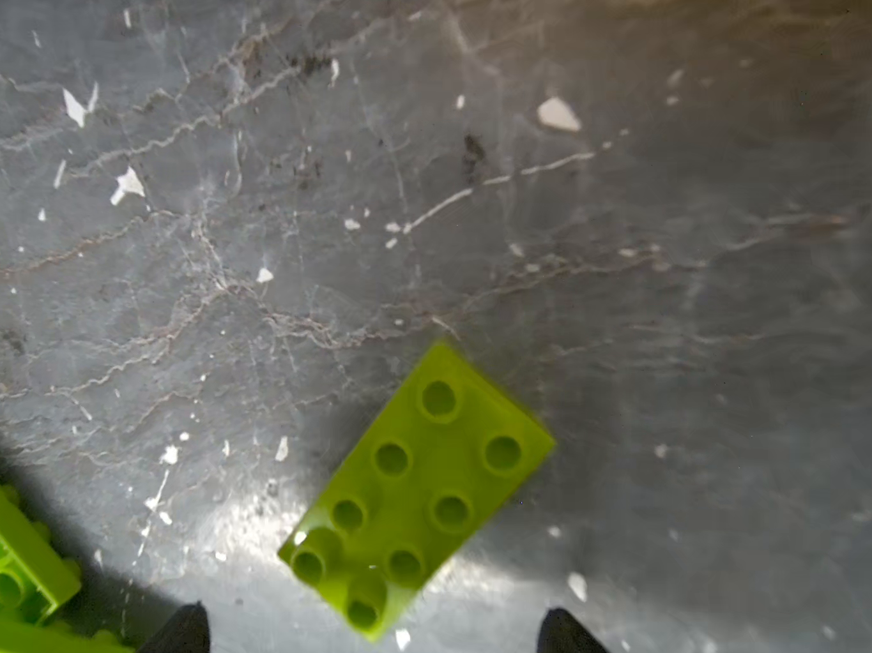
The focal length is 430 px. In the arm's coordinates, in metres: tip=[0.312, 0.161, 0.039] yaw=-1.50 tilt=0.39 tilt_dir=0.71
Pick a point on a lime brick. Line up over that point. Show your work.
Lime brick: at (419, 489)
Spot straight below the gripper: (375, 613)
Offset right in the picture: about 0.009 m
Offset up in the picture: about 0.029 m
Picture right, in the arm's axes = (cos(yaw), sin(yaw)) = (cos(-1.50), sin(-1.50)) = (0.071, -0.997)
Picture up, in the arm's axes = (-sin(yaw), cos(yaw)) = (0.997, 0.071)
Move = offset right * picture right + offset up * picture up = 0.009 * (0.071, -0.997) + 0.029 * (0.997, 0.071) = (0.030, -0.007) m
New position = tip + move = (0.312, 0.161) + (0.030, -0.007) = (0.342, 0.154) m
Distance to move = sqrt(0.030^2 + (-0.007)^2) = 0.031 m
Lined up already (within 0.02 m)? 0.031 >= 0.02, so no
